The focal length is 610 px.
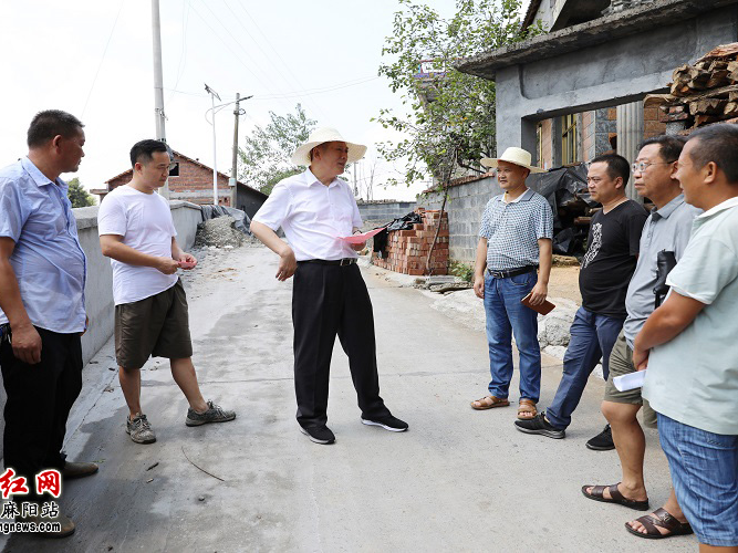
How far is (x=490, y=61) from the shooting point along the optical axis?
9512 millimetres

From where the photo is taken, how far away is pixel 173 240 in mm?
4066

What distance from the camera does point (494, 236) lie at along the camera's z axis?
4.25 m

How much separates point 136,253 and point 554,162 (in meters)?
15.2

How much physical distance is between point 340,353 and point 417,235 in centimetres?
658

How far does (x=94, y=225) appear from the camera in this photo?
6.46 meters

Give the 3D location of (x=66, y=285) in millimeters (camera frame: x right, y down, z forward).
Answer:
(-1437, 45, 2880)

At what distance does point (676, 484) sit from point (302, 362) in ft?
7.63

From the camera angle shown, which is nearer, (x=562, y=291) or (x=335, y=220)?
(x=335, y=220)

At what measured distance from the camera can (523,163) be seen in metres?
4.05

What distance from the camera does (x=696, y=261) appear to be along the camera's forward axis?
1.86 metres

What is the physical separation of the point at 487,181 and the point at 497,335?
21.8 feet

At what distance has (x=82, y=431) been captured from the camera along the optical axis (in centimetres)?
400

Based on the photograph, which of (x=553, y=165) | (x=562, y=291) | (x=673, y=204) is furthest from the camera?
(x=553, y=165)

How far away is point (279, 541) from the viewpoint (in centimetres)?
264

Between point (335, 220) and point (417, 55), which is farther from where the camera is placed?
point (417, 55)

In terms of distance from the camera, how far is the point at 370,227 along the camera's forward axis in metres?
22.7

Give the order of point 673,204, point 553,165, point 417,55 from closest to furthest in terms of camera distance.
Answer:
1. point 673,204
2. point 417,55
3. point 553,165

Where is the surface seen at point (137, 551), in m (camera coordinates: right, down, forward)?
(-0.98, 1.17, 2.58)

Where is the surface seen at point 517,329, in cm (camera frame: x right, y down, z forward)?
(101, 36, 412)

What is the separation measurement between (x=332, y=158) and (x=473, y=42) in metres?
9.99

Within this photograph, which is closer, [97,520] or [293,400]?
[97,520]

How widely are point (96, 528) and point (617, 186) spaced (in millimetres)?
3202
